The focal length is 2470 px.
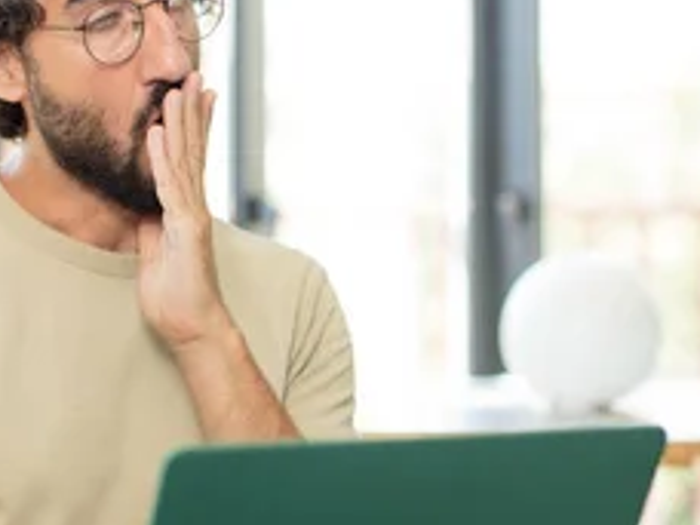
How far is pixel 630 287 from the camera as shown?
4064 mm

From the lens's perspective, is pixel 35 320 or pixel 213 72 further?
pixel 213 72

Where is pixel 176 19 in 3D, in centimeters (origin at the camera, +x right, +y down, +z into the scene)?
(-15, -21, 210)

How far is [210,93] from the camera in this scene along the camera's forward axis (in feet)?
6.96

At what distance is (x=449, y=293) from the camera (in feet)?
19.0

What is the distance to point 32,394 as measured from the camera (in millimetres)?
2058

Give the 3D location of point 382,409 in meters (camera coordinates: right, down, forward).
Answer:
(0.05, 0.25, 4.11)

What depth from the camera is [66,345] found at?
6.82 ft

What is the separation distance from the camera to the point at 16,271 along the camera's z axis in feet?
6.81

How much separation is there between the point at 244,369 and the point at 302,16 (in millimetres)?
3305

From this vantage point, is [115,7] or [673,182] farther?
[673,182]

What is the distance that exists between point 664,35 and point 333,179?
0.86 metres

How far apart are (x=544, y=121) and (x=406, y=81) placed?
1.23 feet

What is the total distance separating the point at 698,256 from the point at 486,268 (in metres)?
0.51

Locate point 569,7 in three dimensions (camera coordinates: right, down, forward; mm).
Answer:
(515, -598, 5797)

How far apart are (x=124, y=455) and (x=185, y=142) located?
271 millimetres

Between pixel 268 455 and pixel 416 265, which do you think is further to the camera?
pixel 416 265

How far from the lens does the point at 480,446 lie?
4.33 feet

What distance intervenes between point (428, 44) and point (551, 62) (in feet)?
1.01

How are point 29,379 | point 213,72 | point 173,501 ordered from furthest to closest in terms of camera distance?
1. point 213,72
2. point 29,379
3. point 173,501

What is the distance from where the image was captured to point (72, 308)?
2.09 m

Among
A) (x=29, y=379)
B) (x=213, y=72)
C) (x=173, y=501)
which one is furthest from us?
(x=213, y=72)

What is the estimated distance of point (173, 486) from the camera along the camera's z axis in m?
1.22
